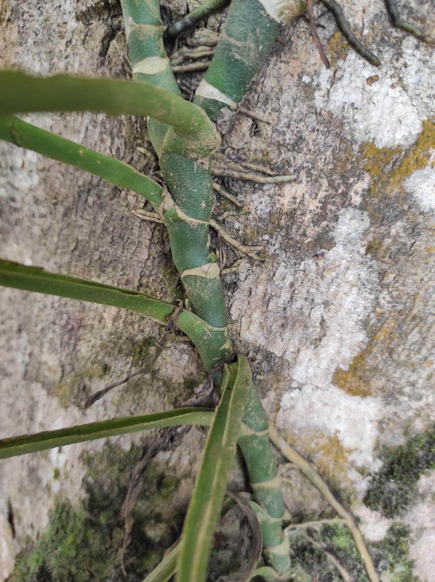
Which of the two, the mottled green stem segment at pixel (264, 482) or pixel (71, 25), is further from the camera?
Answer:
the mottled green stem segment at pixel (264, 482)
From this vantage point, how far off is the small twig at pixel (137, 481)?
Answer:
27.2 cm
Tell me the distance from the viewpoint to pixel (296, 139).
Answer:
23.5 cm
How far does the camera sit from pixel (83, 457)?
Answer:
27.8 cm
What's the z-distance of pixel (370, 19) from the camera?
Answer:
21.2 cm
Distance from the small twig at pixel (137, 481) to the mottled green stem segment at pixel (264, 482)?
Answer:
8.0 cm
